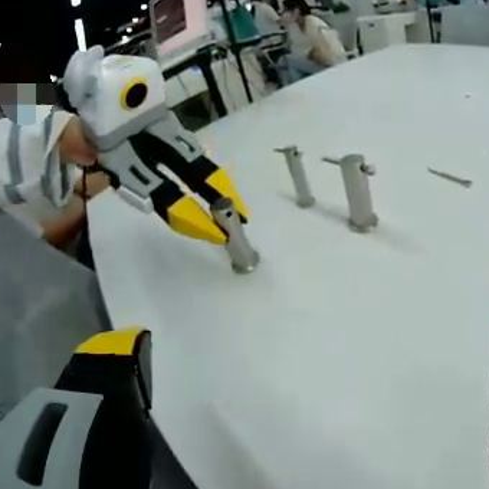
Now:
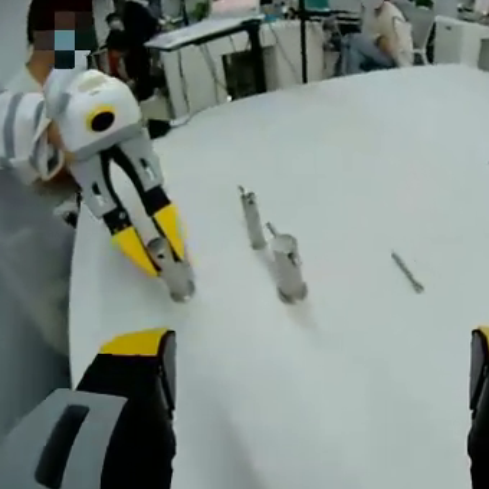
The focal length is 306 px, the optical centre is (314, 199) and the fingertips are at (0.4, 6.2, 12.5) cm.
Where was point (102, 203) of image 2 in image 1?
[146, 182]
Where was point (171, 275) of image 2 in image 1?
[235, 242]
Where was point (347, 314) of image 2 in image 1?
[420, 221]
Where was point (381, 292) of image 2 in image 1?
[438, 198]
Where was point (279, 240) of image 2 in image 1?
[345, 162]
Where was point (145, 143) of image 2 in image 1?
[175, 124]
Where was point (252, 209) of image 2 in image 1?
[297, 161]
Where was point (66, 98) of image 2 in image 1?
[92, 80]
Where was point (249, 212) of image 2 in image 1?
[294, 165]
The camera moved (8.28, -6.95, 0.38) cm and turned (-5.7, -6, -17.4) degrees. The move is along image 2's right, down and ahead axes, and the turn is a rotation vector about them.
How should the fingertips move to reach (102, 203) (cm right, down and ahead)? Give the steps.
Same point in image 1: (146, 182)
Lens distortion: too large to triangulate
Depth by eye ≈ 21.3 cm
Right of the camera ≈ -17.8 cm
Down from the camera ≈ 0.4 cm
Offset = (right, down, depth) - fingertips = (-17.8, 0.4, 21.3) - (0.4, 6.2, 12.5) = (-18.2, -5.8, 8.8) cm
If I closed now, would that point be between the fingertips? no
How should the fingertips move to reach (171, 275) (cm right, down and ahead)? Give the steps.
Same point in image 1: (235, 242)
Lens distortion: too large to triangulate
Depth by eye ≈ 23.1 cm
Right of the camera ≈ -11.9 cm
Down from the camera ≈ 6.4 cm
Offset = (right, down, depth) - fingertips = (-11.9, 6.4, 23.1) - (0.4, 6.2, 12.5) = (-12.3, 0.2, 10.6) cm
If I closed now, would that point be between the fingertips? no
